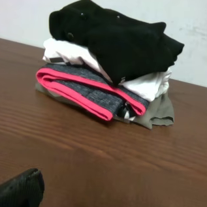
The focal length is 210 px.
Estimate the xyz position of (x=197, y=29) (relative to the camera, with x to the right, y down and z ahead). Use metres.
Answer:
(0.241, -0.191, 0.512)

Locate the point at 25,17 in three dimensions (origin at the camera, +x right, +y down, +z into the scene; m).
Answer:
(-0.209, -0.234, 0.627)

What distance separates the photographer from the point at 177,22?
1.700ft

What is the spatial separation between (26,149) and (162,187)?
0.20 m

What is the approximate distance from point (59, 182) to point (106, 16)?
0.919ft

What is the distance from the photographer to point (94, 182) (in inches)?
11.24

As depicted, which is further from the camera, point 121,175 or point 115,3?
point 115,3

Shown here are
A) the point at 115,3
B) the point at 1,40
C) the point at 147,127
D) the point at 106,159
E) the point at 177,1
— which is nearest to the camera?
the point at 106,159

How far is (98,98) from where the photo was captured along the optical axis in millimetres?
356

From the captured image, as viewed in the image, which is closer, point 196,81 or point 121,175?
point 121,175

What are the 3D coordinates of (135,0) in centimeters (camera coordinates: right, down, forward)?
(8.0, -25.9, 52.4)

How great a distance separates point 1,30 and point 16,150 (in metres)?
0.47

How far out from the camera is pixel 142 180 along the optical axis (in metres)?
0.29

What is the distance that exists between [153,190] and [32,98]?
281 mm

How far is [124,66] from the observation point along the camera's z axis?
0.33 metres

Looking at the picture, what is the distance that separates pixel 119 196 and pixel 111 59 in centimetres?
19.5

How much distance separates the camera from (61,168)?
0.30 meters

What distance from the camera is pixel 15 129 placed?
358 mm

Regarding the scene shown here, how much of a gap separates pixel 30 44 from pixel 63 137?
41.3cm

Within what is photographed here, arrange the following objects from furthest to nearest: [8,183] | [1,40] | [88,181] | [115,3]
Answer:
[1,40], [115,3], [88,181], [8,183]

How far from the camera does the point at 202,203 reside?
0.27 metres

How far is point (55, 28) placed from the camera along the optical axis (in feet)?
1.26

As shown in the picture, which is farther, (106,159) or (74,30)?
(74,30)
